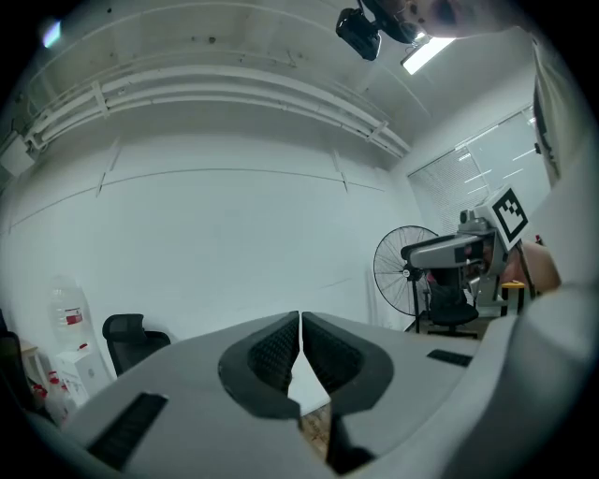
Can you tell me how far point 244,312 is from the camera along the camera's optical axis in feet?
2.829

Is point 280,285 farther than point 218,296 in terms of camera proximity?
Yes

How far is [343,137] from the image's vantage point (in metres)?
1.838

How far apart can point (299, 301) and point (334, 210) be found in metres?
0.903

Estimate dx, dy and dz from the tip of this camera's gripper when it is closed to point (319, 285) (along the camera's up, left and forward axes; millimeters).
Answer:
(-324, -161, 1009)

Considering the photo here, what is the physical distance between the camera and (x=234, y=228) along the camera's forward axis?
964 millimetres

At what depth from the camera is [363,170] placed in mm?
1787

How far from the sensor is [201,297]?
0.780 meters

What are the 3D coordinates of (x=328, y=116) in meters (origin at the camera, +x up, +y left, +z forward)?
(1.294, -0.313, 1.181)

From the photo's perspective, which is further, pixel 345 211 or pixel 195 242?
pixel 345 211

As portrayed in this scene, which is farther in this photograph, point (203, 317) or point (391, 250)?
point (391, 250)

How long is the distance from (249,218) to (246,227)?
77mm

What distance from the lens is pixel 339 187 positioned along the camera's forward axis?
4.855ft

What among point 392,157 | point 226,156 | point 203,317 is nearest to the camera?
point 203,317

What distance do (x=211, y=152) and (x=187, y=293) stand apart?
115.9 cm

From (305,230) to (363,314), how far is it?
1.006 m

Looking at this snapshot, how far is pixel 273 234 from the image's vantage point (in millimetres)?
1070

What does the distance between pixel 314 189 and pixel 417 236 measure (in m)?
1.005

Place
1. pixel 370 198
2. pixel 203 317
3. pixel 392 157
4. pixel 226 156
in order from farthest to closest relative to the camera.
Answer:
pixel 392 157
pixel 370 198
pixel 226 156
pixel 203 317

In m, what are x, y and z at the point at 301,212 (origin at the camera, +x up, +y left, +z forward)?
(0.236, -0.025, 1.211)

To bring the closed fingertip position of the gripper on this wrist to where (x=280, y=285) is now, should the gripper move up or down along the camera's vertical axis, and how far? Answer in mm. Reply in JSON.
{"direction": "down", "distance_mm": 283}

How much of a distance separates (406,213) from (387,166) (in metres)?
0.933

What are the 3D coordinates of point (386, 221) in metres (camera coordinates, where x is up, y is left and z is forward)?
(0.250, -1.161, 1.702)

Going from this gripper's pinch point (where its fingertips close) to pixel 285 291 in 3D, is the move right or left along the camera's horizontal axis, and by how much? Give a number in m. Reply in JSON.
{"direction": "left", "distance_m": 0.105}

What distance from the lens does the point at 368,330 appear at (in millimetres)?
64

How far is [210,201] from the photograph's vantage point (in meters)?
0.933

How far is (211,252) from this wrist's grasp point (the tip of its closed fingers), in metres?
0.969
